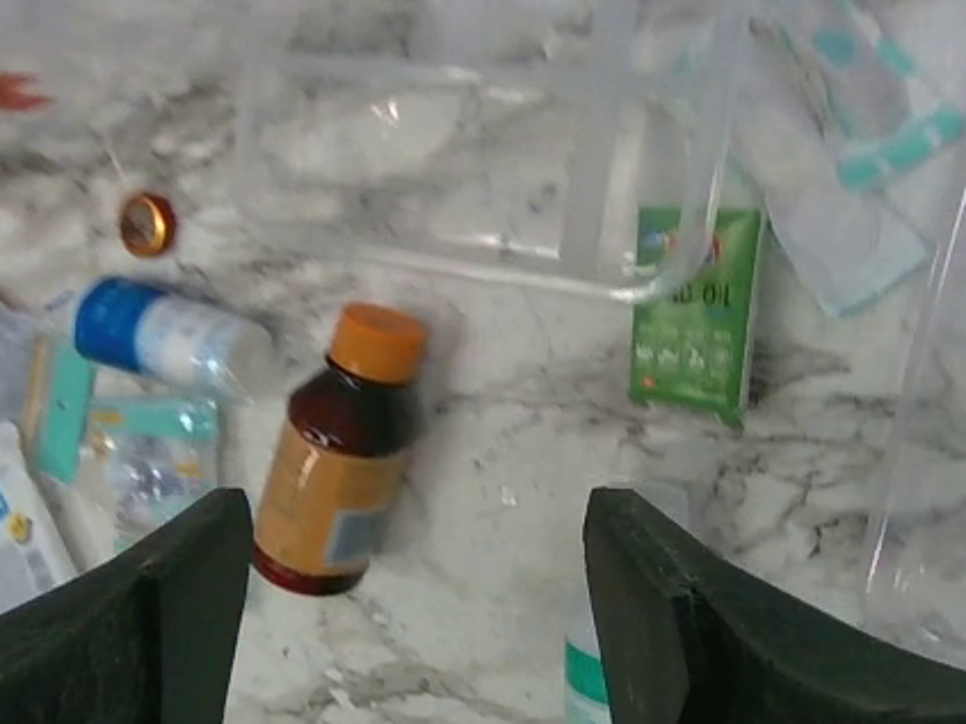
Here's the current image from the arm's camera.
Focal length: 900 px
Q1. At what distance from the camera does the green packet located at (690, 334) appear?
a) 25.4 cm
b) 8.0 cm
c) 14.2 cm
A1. a

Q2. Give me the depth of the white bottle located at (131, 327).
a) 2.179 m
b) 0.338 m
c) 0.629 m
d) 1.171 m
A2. b

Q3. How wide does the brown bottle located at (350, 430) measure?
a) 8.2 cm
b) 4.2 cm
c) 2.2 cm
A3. b

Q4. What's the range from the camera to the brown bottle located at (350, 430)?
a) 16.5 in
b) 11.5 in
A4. b

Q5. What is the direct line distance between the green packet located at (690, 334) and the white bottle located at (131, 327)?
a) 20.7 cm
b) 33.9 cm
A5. a

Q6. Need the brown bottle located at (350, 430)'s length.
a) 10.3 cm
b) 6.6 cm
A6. a

